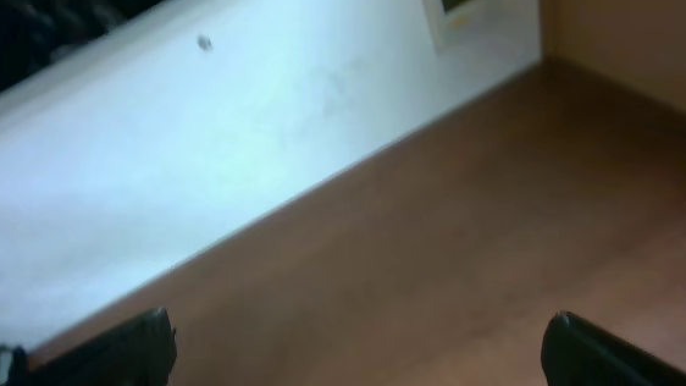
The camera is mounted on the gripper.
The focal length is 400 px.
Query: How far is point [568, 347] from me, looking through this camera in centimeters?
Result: 8.3
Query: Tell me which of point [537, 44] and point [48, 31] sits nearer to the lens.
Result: point [48, 31]
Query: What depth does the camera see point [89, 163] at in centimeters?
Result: 63.2
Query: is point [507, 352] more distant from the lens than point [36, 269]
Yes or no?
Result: No.
